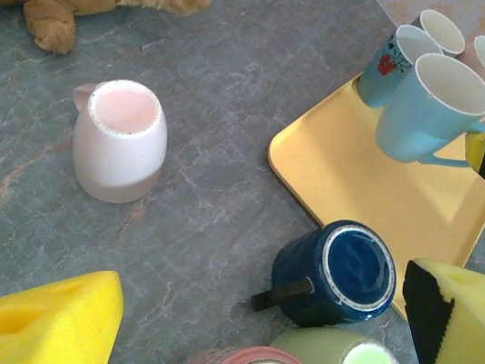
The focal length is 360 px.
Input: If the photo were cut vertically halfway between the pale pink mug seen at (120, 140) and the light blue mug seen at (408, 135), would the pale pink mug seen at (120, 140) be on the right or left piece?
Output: left
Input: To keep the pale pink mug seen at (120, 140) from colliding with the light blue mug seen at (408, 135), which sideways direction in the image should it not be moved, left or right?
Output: right
